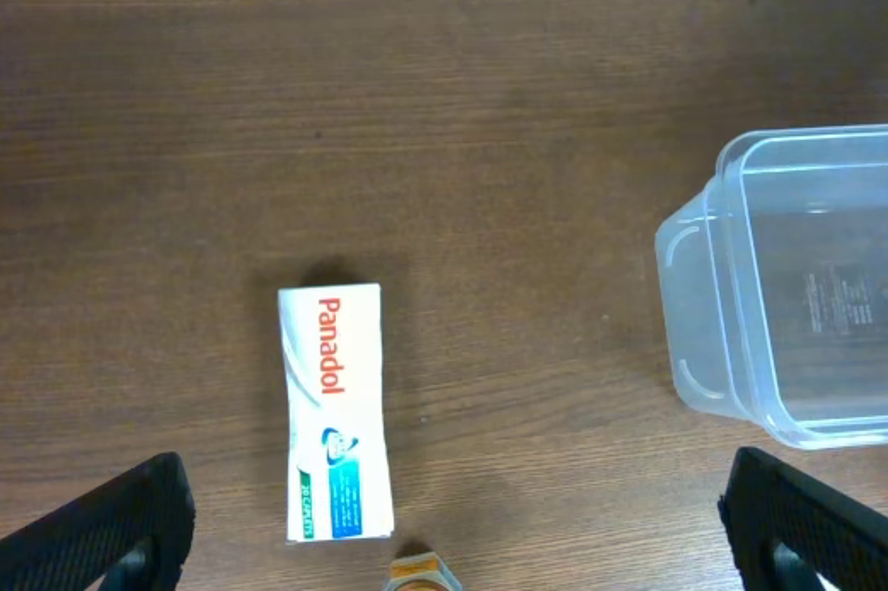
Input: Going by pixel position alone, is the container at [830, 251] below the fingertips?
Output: No.
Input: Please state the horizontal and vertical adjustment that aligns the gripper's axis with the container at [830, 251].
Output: Right: 22.4 centimetres; down: 5.6 centimetres.
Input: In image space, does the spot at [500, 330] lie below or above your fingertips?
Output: Above.
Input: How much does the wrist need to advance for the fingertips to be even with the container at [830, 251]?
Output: 23.9 centimetres.
